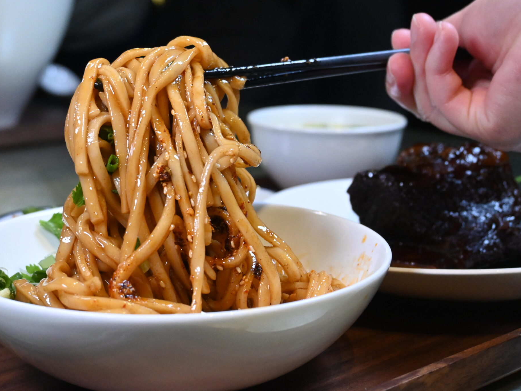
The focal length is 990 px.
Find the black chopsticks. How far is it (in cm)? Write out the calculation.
Position in the image: (305, 68)
Edges: (205, 78), (407, 52)
Span in pixels = √((407 - 205)² + (78 - 52)²) = 204 px
Physical span ≈ 8.7 cm
Depth = focal length · physical span / span in pixels = 990 · 8.7 / 204 = 42.2 cm
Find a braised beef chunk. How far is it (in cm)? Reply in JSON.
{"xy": [456, 209], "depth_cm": 46.0}
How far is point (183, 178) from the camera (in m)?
0.386
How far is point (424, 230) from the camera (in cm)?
45.1
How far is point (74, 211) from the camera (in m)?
0.398
